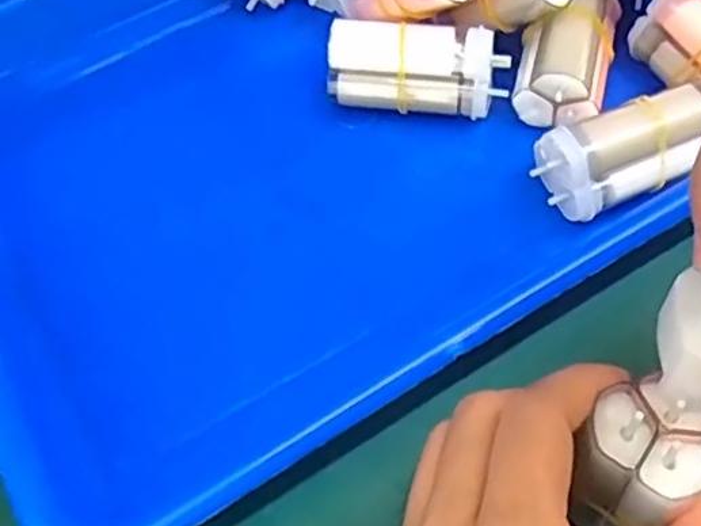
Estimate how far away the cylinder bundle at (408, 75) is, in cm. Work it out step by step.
Edges: (327, 54), (511, 66)
True size ~ 7.5 cm
Size in the image = sqrt((511 - 327)**2 + (66 - 54)**2) = 184 px
Focal length ~ 820 px
Depth = focal length * true size / size in the image = 820 * 7.5 / 184 = 33.4 cm
